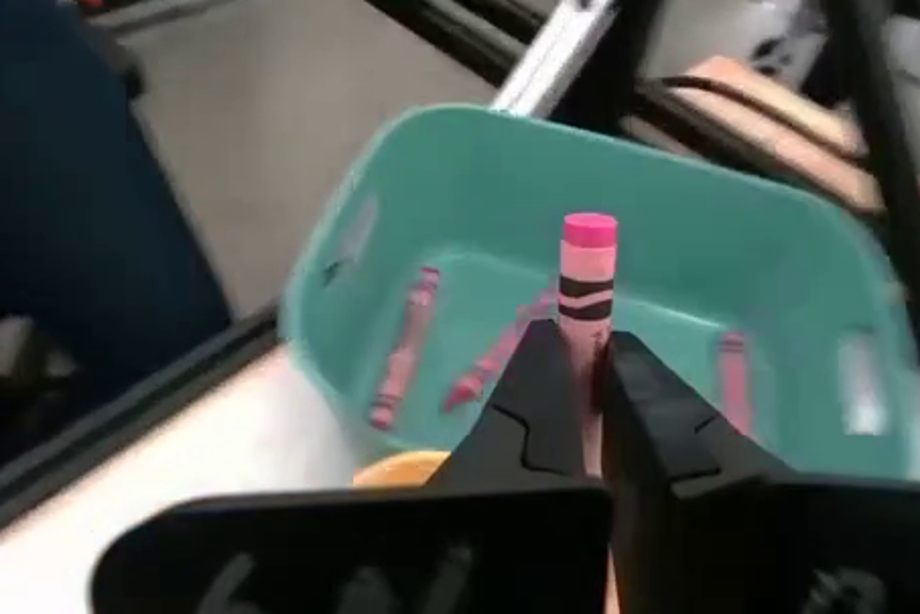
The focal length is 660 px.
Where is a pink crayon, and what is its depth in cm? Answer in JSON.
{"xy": [401, 366], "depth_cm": 27.2}
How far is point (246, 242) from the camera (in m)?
1.240
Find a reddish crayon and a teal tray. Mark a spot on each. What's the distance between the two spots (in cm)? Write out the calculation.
Reddish crayon: pixel (734, 377), depth ≈ 29.2 cm
Teal tray: pixel (748, 259), depth ≈ 29.5 cm
Offset across the image ≈ 5.3 cm
Depth offset = 29.5 − 29.2 = 0.3 cm
Total distance = √(offset across the image² + depth offset²) = √(5.3² + 0.3²) = 5.3 cm
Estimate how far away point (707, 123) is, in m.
0.407
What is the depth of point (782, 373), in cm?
28.7
